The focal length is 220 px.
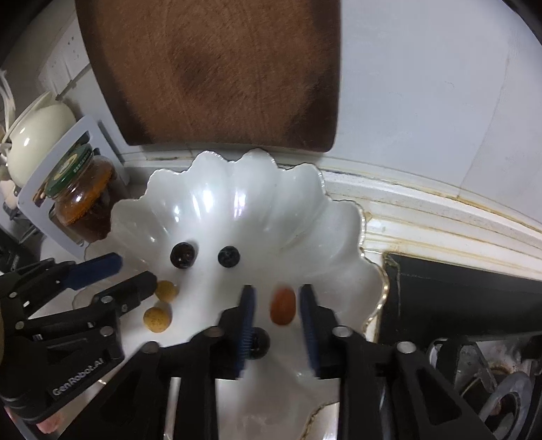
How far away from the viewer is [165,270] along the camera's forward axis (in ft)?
0.718

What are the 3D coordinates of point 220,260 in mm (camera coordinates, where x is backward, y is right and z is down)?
(-210, -51, 40)

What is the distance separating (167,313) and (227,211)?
0.131 meters

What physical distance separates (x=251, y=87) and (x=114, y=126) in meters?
0.270

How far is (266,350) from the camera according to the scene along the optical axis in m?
0.148

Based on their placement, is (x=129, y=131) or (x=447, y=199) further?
(x=129, y=131)

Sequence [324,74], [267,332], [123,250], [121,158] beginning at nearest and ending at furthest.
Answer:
[324,74] → [267,332] → [123,250] → [121,158]

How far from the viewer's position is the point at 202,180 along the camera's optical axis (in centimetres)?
23.7

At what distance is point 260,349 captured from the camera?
0.145m

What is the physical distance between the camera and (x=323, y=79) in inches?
4.77

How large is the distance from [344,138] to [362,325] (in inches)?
6.47

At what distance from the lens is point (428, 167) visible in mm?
174

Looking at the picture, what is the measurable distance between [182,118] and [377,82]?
180 millimetres

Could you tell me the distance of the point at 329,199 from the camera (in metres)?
0.185

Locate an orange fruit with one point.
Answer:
(283, 305)

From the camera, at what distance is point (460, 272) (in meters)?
0.170

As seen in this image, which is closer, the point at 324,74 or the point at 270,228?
the point at 324,74

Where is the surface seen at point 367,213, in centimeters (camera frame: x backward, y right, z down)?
(-23.5, 11.2, -0.9)
